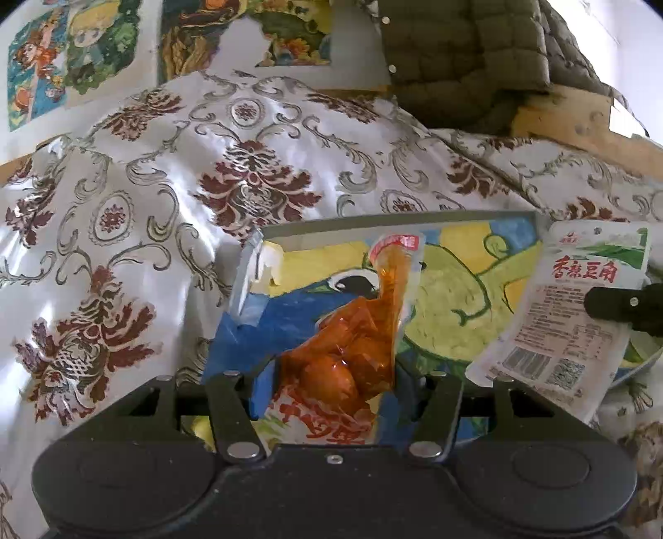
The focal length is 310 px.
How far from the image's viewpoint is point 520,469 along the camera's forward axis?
1.88 inches

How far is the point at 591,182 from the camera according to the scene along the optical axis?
34.9 centimetres

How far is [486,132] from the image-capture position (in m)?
0.574

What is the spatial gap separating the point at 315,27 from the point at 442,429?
3.496ft

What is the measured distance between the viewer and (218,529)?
0.121ft

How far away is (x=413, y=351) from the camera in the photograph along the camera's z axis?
8.73 inches

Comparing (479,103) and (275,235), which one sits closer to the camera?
(275,235)

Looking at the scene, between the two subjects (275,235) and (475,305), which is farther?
(275,235)

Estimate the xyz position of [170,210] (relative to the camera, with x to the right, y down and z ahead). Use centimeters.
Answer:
(-18.6, -8.5, 30.9)

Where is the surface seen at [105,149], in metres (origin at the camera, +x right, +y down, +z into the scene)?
(-0.361, -0.215, 0.351)

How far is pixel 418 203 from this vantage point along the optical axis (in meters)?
0.425

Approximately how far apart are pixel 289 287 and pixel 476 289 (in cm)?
17.8

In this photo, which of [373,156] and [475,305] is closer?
[475,305]

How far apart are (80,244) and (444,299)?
1.323ft

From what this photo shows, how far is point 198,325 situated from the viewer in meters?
0.250

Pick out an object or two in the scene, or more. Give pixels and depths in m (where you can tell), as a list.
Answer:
- white snack packet (568, 307)
- orange snack pouch (356, 332): 0.145 m
- patterned bedspread (165, 174): 0.337 m

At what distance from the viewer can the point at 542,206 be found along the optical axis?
1.245 feet

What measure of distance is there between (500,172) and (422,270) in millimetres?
298
